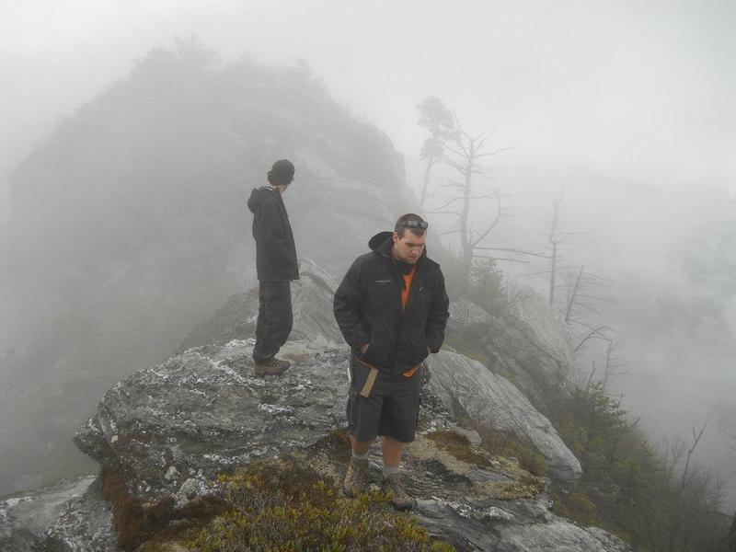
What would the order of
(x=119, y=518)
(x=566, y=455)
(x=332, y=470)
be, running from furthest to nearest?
(x=566, y=455)
(x=332, y=470)
(x=119, y=518)

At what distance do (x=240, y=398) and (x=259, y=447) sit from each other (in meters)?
1.03

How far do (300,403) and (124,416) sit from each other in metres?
2.10

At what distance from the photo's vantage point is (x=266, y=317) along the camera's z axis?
18.4 feet

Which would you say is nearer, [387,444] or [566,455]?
[387,444]

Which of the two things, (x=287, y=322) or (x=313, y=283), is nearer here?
(x=287, y=322)

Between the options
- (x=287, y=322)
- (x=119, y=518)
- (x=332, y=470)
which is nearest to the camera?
(x=119, y=518)

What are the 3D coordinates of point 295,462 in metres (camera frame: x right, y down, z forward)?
(-0.78, 2.02, 4.31)

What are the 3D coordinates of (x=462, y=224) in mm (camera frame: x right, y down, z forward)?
(6173, -3342, 25984)

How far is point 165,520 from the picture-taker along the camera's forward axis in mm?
3514

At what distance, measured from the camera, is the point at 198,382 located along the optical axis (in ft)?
18.3

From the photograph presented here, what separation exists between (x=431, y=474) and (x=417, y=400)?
1336 millimetres

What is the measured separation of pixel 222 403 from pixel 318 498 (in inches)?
83.1

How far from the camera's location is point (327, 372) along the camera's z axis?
6.45m

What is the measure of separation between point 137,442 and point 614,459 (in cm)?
1410

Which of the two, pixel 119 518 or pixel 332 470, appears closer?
pixel 119 518

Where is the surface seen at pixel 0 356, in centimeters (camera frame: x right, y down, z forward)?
(-2008, 440, 2169)

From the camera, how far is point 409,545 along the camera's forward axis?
2631 mm

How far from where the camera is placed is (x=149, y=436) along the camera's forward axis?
452 cm

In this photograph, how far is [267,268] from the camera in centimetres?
539

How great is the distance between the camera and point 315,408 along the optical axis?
17.5 ft

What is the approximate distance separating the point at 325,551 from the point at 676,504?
644 inches

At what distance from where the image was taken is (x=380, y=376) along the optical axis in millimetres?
3887
